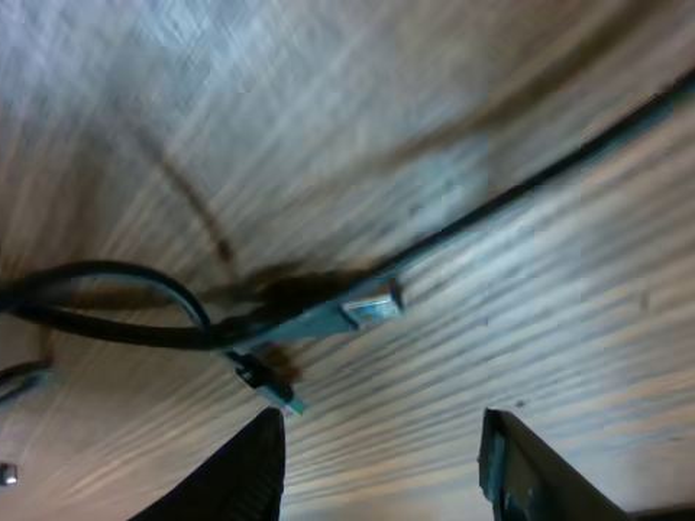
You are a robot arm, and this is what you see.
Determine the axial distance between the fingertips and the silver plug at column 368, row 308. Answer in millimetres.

Close to 31 mm.

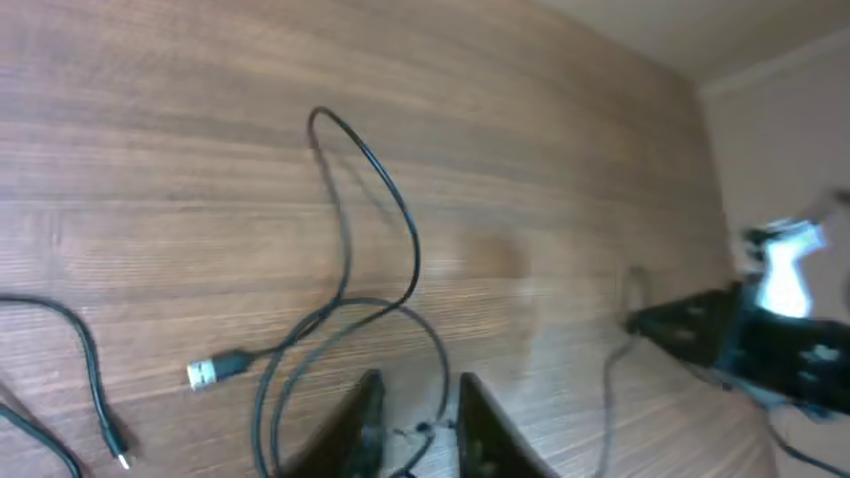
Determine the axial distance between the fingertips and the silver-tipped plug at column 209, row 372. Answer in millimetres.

Close to 120 mm.

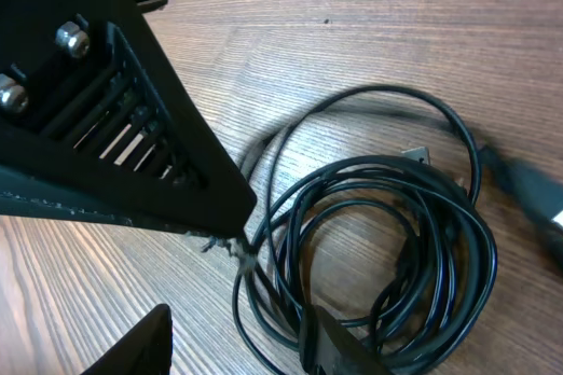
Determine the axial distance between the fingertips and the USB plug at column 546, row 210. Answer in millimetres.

Close to 55 mm.

